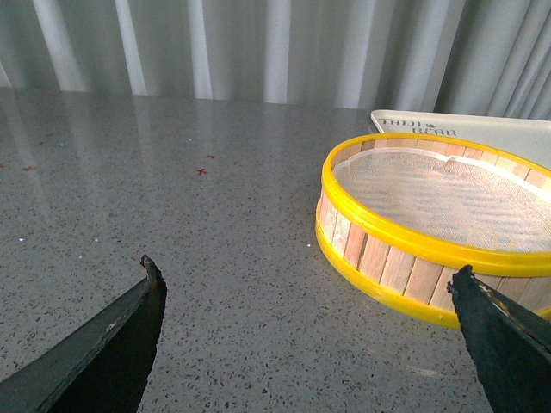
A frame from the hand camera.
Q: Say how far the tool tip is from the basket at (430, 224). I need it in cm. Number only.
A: 24.2
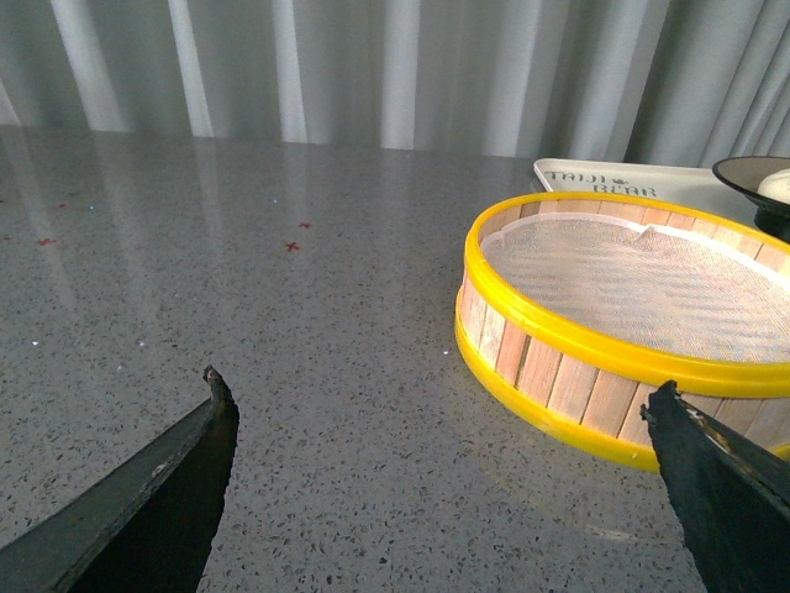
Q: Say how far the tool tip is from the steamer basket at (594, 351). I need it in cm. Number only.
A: 14.9
